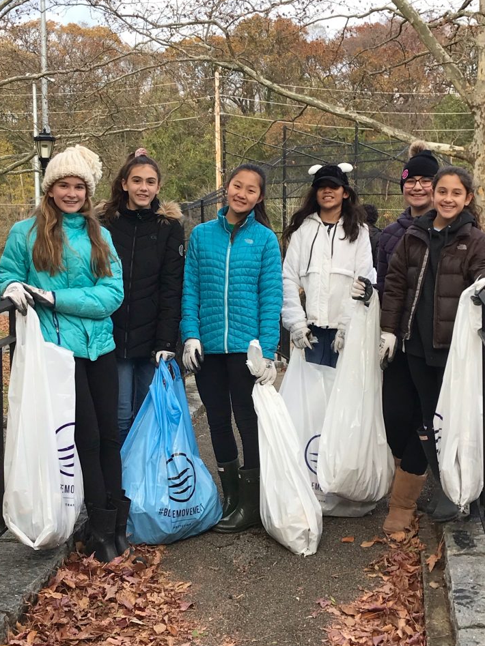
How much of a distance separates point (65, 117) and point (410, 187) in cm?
1036

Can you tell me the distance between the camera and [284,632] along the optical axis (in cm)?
262

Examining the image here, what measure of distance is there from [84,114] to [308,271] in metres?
10.9

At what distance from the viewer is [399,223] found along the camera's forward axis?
3690 millimetres

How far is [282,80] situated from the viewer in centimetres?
1577

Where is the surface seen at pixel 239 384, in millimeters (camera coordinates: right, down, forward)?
(-15, 298, 3348)

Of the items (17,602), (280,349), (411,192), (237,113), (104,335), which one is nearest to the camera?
(17,602)

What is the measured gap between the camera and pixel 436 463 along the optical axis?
315cm

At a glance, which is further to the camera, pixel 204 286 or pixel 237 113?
pixel 237 113

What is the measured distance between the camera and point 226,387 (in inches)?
136

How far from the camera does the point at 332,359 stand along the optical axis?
3705 mm

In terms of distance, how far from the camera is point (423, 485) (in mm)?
3389

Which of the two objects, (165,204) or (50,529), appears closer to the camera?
(50,529)

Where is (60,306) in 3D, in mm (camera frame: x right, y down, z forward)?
(-723, -65, 2740)

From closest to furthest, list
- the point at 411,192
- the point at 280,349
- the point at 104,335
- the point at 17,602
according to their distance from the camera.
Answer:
the point at 17,602 < the point at 104,335 < the point at 411,192 < the point at 280,349

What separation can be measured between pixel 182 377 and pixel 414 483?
1.28m

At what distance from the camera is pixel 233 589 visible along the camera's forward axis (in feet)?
9.73

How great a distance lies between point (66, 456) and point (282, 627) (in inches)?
41.8

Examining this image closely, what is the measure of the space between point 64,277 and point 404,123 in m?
19.6

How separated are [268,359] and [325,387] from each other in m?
0.45

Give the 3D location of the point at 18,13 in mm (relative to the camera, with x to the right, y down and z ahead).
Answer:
(-2972, -4098, 9107)

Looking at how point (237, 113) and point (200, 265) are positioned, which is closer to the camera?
point (200, 265)

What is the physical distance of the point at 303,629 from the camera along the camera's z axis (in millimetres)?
2634
